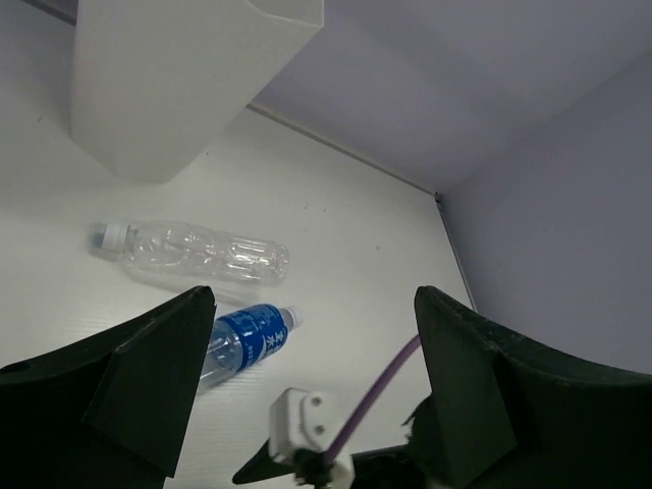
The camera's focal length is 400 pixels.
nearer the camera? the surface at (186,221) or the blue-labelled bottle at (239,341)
The blue-labelled bottle at (239,341).
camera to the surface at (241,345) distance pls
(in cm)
42.4 centimeters.
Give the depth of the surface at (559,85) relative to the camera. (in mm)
842 millimeters.
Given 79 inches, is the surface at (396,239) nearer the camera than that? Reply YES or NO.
YES.
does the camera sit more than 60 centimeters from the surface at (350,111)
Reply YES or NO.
YES.
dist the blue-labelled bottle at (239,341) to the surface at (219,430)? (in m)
0.098 meters.
